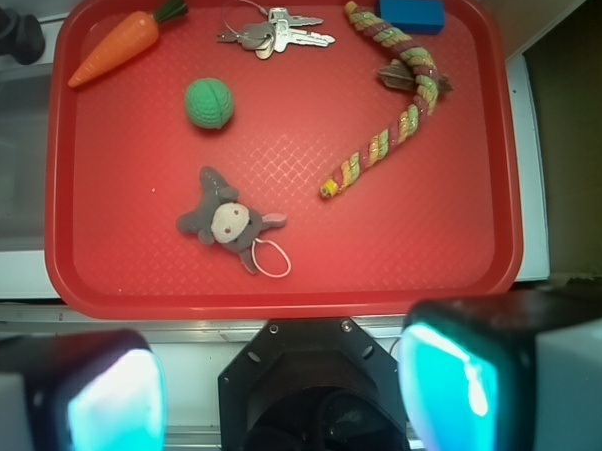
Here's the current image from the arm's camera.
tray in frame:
True.
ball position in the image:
x=208, y=102
